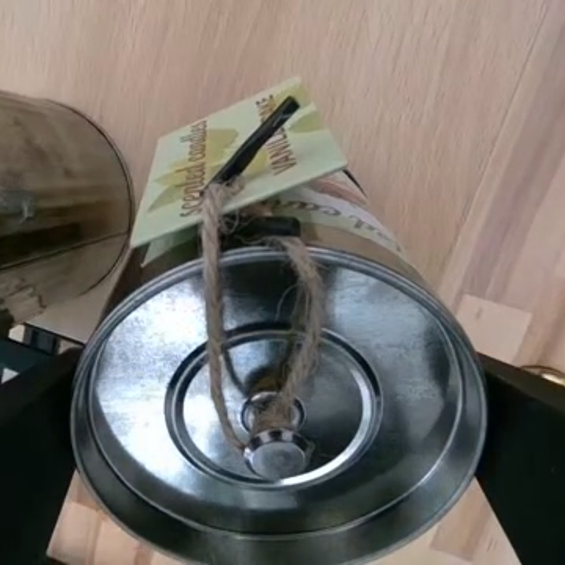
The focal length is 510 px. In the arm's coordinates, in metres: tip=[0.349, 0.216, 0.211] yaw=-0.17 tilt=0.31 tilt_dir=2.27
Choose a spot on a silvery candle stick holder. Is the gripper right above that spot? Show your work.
Silvery candle stick holder: at (278, 410)
Going straight down, the gripper lands at: (272, 376)
Offset right in the image ≈ 0.005 m
Offset up in the image ≈ 0.003 m
Image right, in the arm's axes = (cos(yaw), sin(yaw)) = (cos(-0.17), sin(-0.17)) = (0.986, -0.169)
Image up, in the arm's axes = (-sin(yaw), cos(yaw)) = (0.169, 0.986)
Move = offset right × image right + offset up × image up = 0.005 × (0.986, -0.169) + 0.003 × (0.169, 0.986) = (0.005, 0.002) m
New position = tip + move = (0.349, 0.216) + (0.005, 0.002) = (0.354, 0.218) m
Length of the move = √(0.005² + 0.002²) = 0.005 m
Lined up (within 0.02 m)? 0.005 < 0.02, so yes
